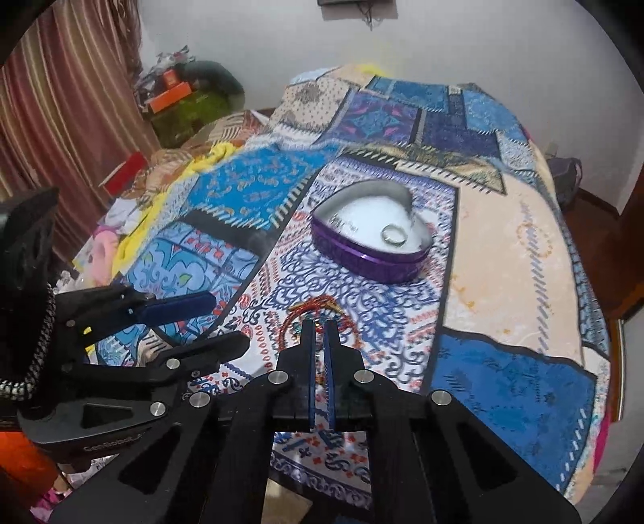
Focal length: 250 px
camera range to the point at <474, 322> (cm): 15.8
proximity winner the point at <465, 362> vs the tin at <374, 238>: point at <465, 362>
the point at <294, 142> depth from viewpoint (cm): 49.8
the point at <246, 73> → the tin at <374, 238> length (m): 1.762
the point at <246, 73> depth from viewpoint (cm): 127.9
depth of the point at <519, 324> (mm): 147
